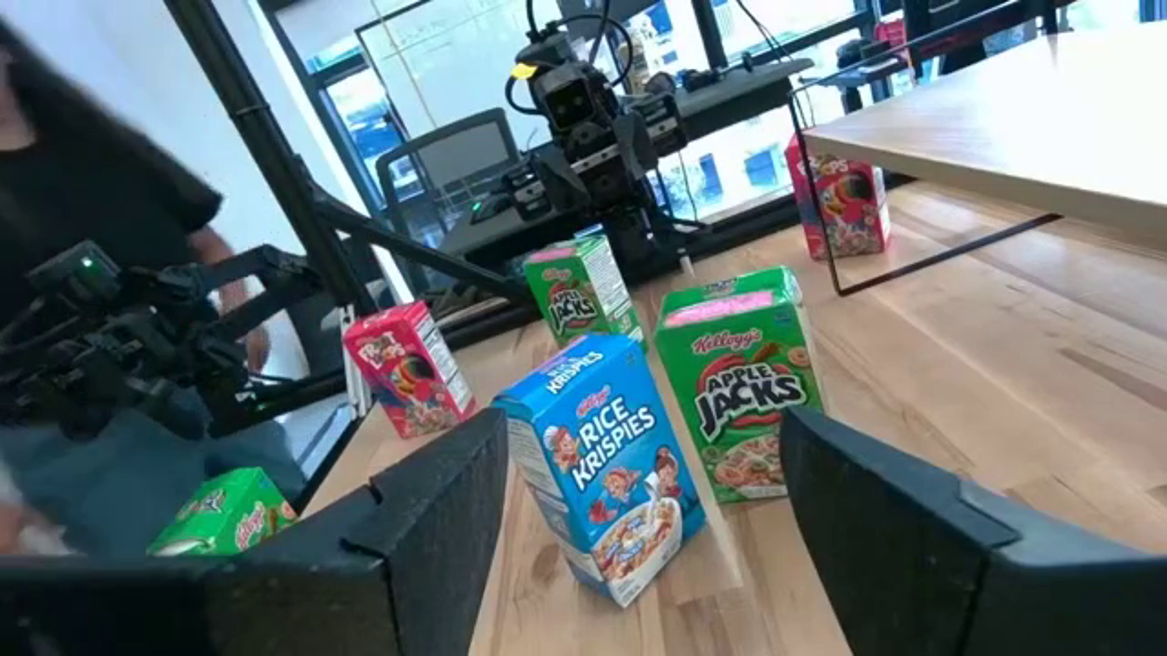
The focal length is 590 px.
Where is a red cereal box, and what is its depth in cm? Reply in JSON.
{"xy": [848, 181], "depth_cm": 55.6}
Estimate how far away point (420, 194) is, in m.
1.870
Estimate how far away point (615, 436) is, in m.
0.294
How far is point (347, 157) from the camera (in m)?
3.309
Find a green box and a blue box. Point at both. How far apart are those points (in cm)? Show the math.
Green box: at (732, 334), depth ≈ 29.2 cm
Blue box: at (597, 456), depth ≈ 28.7 cm
Difference in the image plane ≈ 8.9 cm
Depth difference = 29.2 - 28.7 = 0.5 cm
Distance = √(difference in the image plane² + depth difference²) = √(8.9² + 0.5²) = 8.9 cm
